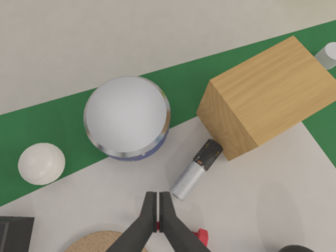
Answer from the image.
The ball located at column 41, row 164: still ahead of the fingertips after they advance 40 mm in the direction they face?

yes

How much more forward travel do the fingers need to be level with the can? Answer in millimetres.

roughly 92 mm

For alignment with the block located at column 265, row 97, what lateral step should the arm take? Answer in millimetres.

right: 82 mm

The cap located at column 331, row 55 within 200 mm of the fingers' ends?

no

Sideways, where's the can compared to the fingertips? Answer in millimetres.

left: 28 mm

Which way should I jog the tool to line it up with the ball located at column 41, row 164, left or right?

left

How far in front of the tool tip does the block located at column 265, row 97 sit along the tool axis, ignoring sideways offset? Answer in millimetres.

roughly 59 mm

